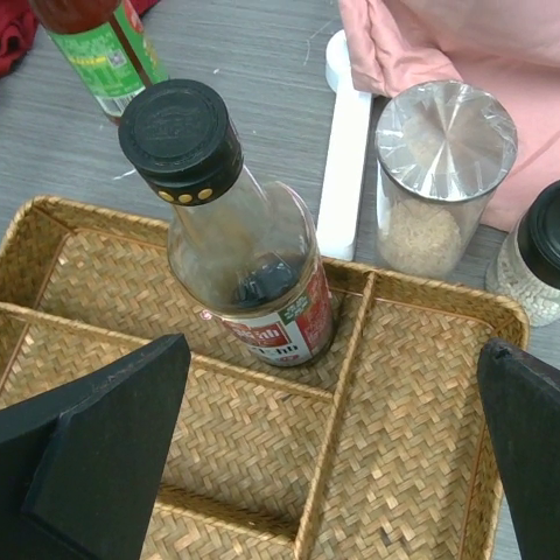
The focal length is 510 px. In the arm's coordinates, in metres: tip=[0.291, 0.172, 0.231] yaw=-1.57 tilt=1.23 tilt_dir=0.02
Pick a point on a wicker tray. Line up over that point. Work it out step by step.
Wicker tray: pixel (359, 498)
Going straight down, the gripper lands at: (350, 420)
Gap right in the image ≈ 0.005 m
Gap up in the image ≈ -0.051 m
Image right, in the arm's axes = (cos(yaw), sin(yaw)) = (cos(-1.57), sin(-1.57)) = (0.001, -1.000)
Image up, in the arm's axes = (-sin(yaw), cos(yaw)) = (1.000, 0.001)
Move = gap right × image right + gap up × image up = 0.005 × (0.001, -1.000) + (-0.051) × (1.000, 0.001) = (-0.051, -0.005) m
Target = tip + move = (0.291, 0.172) + (-0.051, -0.005) = (0.240, 0.167) m
Distance to move = √((-0.051)² + (-0.005)²) = 0.051 m
Already lined up (within 0.02 m)? 0.051 ≥ 0.02, so no
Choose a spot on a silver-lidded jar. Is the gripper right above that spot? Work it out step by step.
Silver-lidded jar: pixel (445, 131)
Going straight down, the gripper lands at: (350, 420)
Gap right in the image ≈ 0.052 m
Gap up in the image ≈ 0.120 m
Image right, in the arm's axes = (cos(yaw), sin(yaw)) = (cos(-1.57), sin(-1.57)) = (0.001, -1.000)
Image up, in the arm's axes = (-sin(yaw), cos(yaw)) = (1.000, 0.001)
Move = gap right × image right + gap up × image up = 0.052 × (0.001, -1.000) + 0.120 × (1.000, 0.001) = (0.120, -0.052) m
Target = tip + move = (0.291, 0.172) + (0.120, -0.052) = (0.411, 0.120) m
Distance to move = √(0.120² + (-0.052)²) = 0.131 m
Lined up (within 0.02 m)? 0.131 ≥ 0.02, so no
